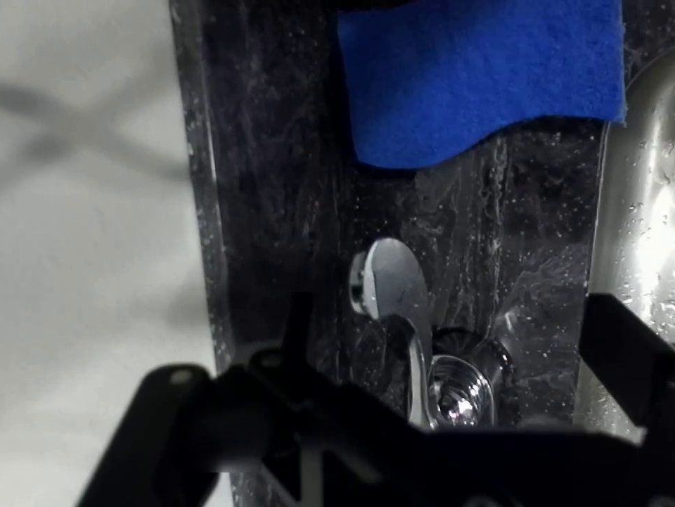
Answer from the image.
How much distance separates the camera from the blue cloth seen at column 479, row 77?
a) 20.8 cm b) 29.9 cm
a
What distance is point column 674, row 459 from the camera at?
a) 7.7 cm b) 3.7 cm c) 16.0 cm d) 33.1 cm
a
What is the depth value of point column 591, row 332?
a) 31.0 cm b) 15.3 cm c) 7.5 cm
b
which is nearer, point column 178, row 45 or point column 437, row 212
a) point column 178, row 45 b) point column 437, row 212
a
Measure the straight-line distance from the blue cloth seen at column 479, row 77 to point column 591, row 332.
a) 22.4 cm b) 2.8 cm c) 5.5 cm d) 11.2 cm
d
Give me the direct distance from point column 546, row 360 to point column 674, row 459.
a) 18.6 cm b) 7.3 cm c) 11.7 cm d) 4.6 cm
a
the depth at point column 511, row 411?
a) 82.0 cm b) 47.1 cm c) 15.5 cm d) 27.0 cm
d
